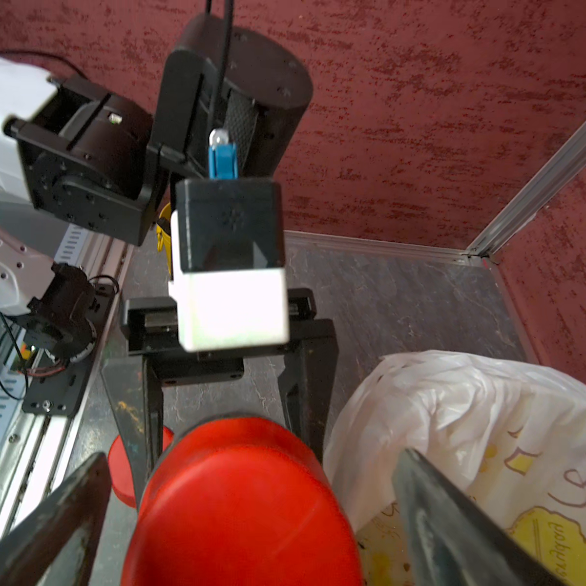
Query: Does the end effector need a leftward or rightward shift to align with the white bag near (526, 438)?
Result: right
Query: Determine the left-right offset of the red lid near (240, 515) from the fingertips. (in inches)
Result: 0.1 to the left
Query: In the direction the gripper is pointing, how far off is the white bag near (526, 438)? (in inches)
Result: 3.6
